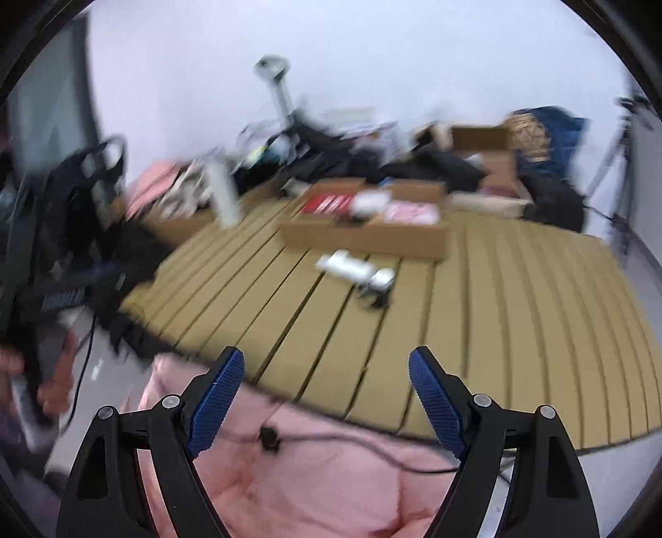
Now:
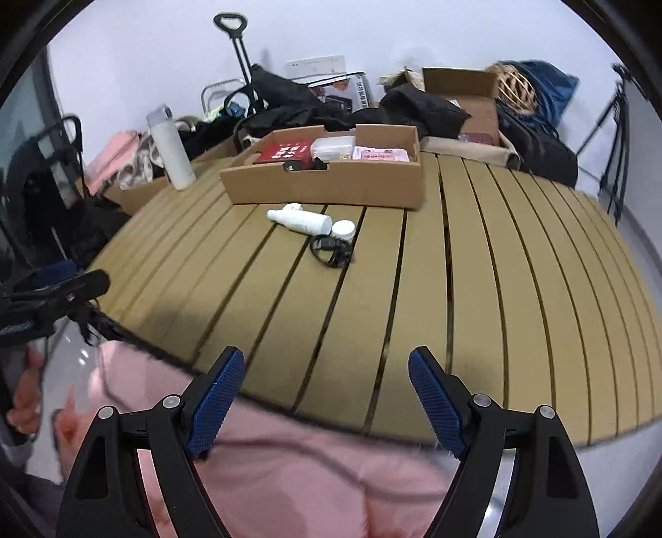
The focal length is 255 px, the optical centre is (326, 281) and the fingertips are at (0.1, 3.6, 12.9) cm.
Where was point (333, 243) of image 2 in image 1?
[375, 291]
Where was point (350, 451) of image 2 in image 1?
[390, 442]
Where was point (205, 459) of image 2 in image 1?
[276, 450]
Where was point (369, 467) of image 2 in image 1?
[406, 453]
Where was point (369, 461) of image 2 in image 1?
[406, 449]
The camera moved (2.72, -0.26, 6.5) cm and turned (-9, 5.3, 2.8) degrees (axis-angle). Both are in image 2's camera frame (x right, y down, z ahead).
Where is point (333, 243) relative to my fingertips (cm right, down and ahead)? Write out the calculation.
Same point in image 1: (375, 291)
Lens distortion: small
With the camera's turn undone = (375, 291) rotated by (9, -5.3, -2.8) degrees = (351, 249)
Parallax in x = 351 - 333 = 18 px
Pixels from centre = 351 - 326 = 25 px
Depth = (focal length · move right - pixels from centre · move ahead) / parallax = (255 · 2.72 - 25 · 6.5) / 18 = (693.6 - 162.5) / 18 = 531.1 / 18 = 29.5 cm
Right of the camera = (x - centre x) · depth / focal length = (333 - 326) · 29.5 / 255 = 0.8 cm
Down from the camera = (y - centre y) · depth / focal length = (243 - 281) · 29.5 / 255 = -4.4 cm
From the fingertips = (right, down, depth) - fingertips = (0.8, -4.4, 29.5) - (0.1, 3.6, 12.9) = (0.7, -8.0, 16.6) cm
Between the fingers? no
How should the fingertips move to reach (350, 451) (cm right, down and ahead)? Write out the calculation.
Same point in image 1: (390, 442)
Lens distortion: too large to triangulate
Depth by eye ≈ 14.5 cm
Right of the camera ≈ 1.6 cm
Down from the camera ≈ 11.6 cm
From the fingertips = (right, down, depth) - fingertips = (1.6, 11.6, 14.5) - (0.1, 3.6, 12.9) = (1.5, 8.0, 1.6) cm
Between the fingers? no
